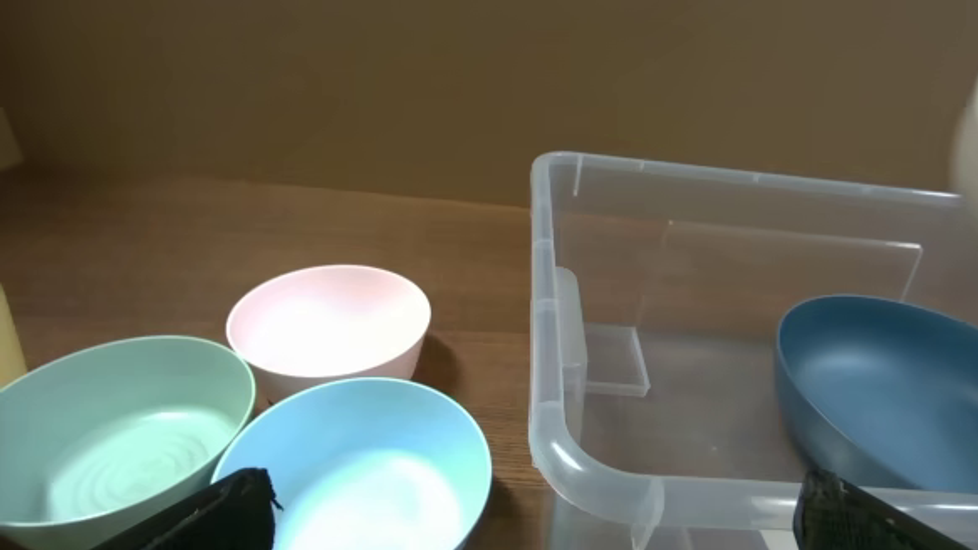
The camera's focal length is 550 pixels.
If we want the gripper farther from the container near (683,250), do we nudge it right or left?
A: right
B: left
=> B
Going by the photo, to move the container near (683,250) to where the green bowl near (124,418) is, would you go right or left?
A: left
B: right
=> A
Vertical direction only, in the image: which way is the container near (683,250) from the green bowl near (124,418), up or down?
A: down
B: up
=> B
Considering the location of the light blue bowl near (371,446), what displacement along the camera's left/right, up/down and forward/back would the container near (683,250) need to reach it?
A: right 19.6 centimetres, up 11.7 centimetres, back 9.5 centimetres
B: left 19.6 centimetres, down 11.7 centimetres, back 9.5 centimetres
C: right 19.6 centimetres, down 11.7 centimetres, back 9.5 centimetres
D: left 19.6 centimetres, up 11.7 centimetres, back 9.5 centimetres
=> B
